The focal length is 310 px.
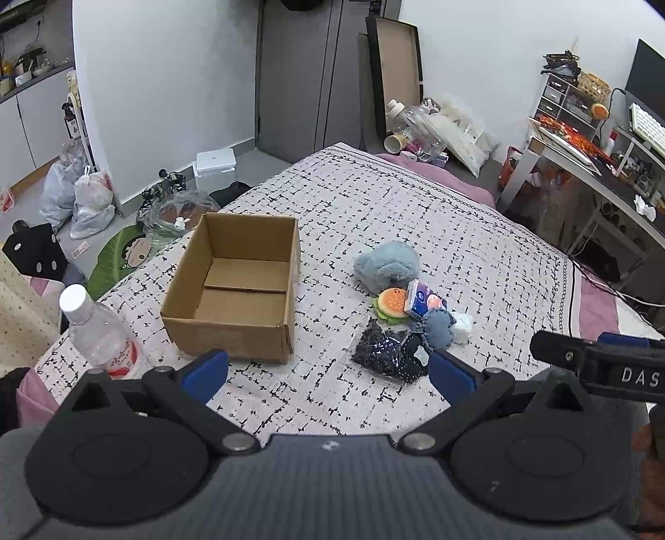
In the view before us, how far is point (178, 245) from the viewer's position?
507mm

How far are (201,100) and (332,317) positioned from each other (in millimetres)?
1379

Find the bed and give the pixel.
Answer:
(416, 216)

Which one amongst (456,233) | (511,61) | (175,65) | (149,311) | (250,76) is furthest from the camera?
(250,76)

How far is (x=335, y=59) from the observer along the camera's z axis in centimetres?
113.2

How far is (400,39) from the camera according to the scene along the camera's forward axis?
0.816 meters

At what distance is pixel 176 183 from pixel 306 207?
3.059ft

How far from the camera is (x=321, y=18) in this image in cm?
101.7

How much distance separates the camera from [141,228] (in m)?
1.110

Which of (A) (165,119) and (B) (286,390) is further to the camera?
(A) (165,119)

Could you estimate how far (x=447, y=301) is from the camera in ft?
1.538

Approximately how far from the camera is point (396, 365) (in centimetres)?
36.9

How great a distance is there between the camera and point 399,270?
17.18 inches

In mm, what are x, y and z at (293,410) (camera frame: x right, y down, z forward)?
(-44, 162, 352)

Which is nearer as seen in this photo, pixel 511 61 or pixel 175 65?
pixel 511 61

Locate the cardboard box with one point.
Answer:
(237, 291)

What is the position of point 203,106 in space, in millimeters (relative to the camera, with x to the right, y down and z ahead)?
(-628, -848, 1275)

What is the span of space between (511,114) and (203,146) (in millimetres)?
1435

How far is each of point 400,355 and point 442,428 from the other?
0.319 m
